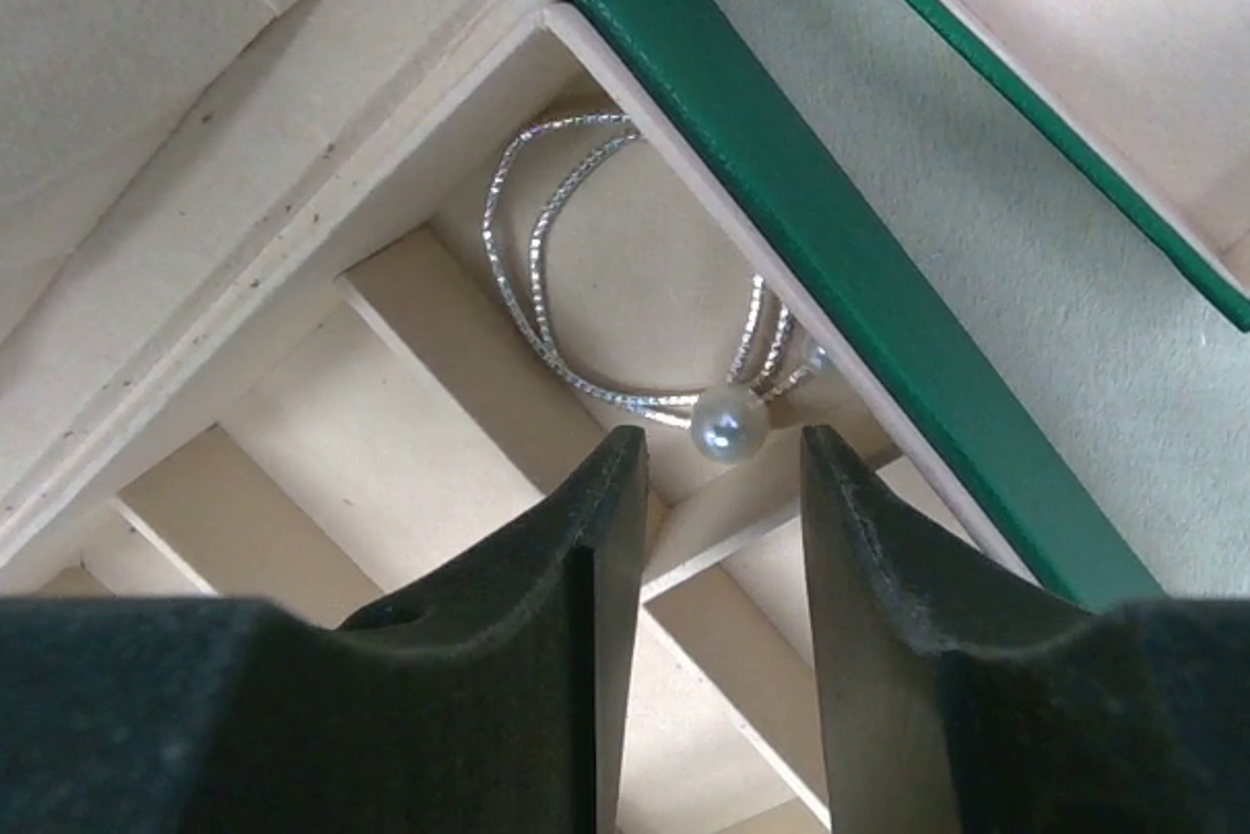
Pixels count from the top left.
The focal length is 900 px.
Measured from the camera, the pearl bead is 6.8 inches away.
The width of the pearl bead is 0.6 inches.
